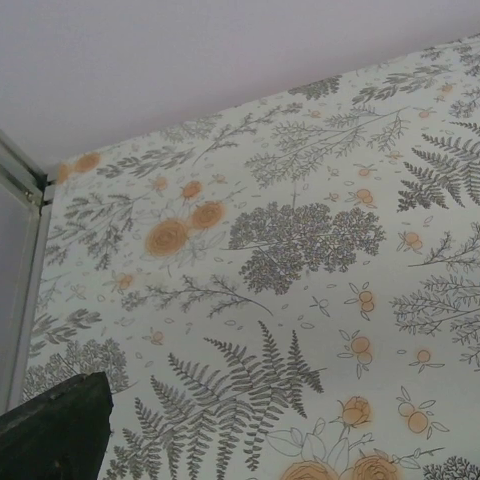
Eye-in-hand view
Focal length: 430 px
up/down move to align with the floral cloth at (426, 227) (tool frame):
down: 0.065 m
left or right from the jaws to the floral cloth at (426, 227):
right
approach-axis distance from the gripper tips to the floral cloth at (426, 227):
0.244 m
